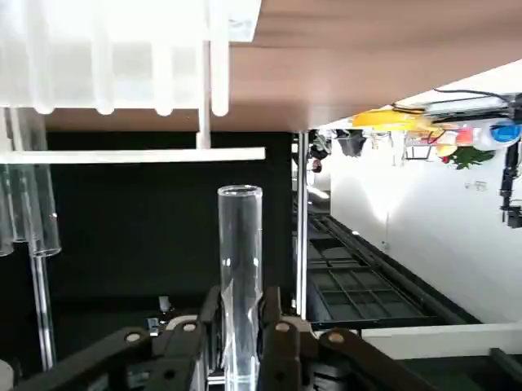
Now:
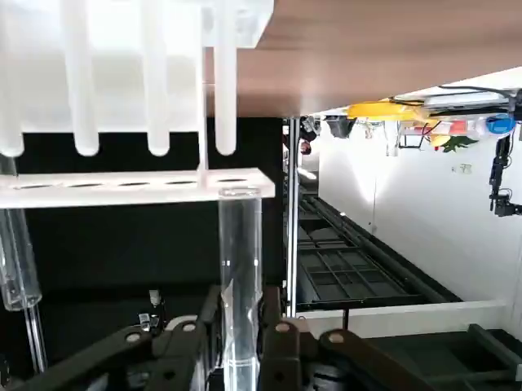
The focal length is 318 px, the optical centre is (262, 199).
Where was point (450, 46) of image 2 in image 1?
[433, 41]
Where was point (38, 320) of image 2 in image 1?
[51, 328]
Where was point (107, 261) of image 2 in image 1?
[119, 271]
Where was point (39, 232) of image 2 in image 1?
hidden
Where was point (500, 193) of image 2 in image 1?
[512, 204]
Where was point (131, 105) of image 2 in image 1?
[143, 83]
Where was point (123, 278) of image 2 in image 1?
[134, 288]
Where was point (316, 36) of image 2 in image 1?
[308, 31]
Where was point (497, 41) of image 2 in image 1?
[475, 34]
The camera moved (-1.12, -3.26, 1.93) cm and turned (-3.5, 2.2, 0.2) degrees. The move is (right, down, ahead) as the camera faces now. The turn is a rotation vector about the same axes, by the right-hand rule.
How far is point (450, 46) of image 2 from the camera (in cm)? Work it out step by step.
Same point in image 1: (433, 41)
Lens distortion: small
Corrected for the turn = (433, 41) rotated by (3.5, -2.2, -0.2) degrees = (422, 19)
Disparity in x = 422 - 450 = -28 px
Pixels from centre = 422 - 262 = 160 px
Depth = (focal length * move right - pixels from centre * move ahead) / disparity = (318 * (-1.12) - 160 * 1.93) / (-28) = (-356.16 - 308.8) / (-28) = -664.96 / (-28) = 23.7 cm
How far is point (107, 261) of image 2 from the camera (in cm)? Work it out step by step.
Same point in image 1: (119, 271)
Lens distortion: small
Corrected for the turn = (119, 271) rotated by (3.5, -2.2, -0.2) degrees = (106, 252)
Disparity in y = 252 - 261 = -9 px, too small to triangulate
Depth by eye ~ 137.9 cm
